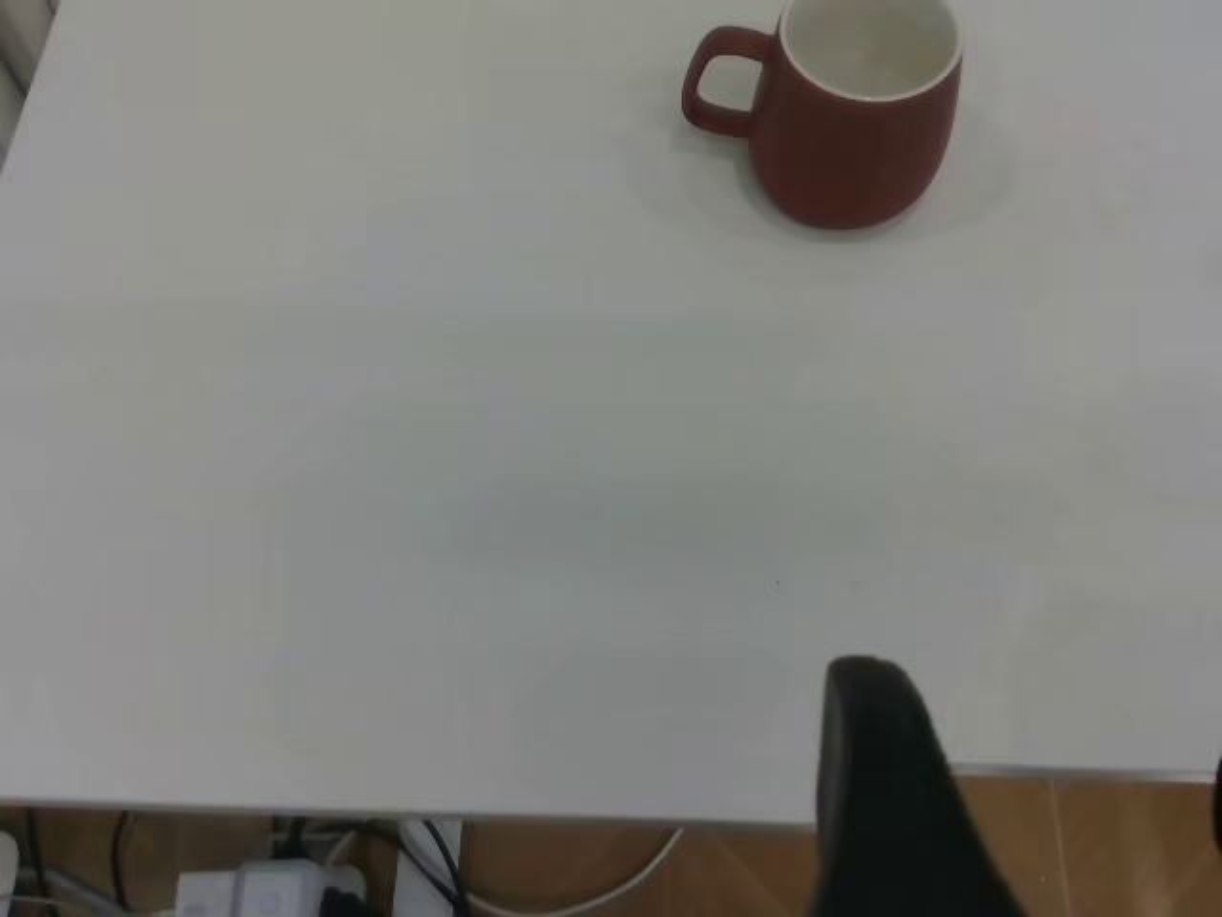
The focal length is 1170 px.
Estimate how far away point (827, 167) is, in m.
0.522
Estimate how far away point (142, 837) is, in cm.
125.7
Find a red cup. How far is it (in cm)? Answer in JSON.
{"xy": [846, 125], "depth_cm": 49.7}
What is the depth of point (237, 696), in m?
0.471
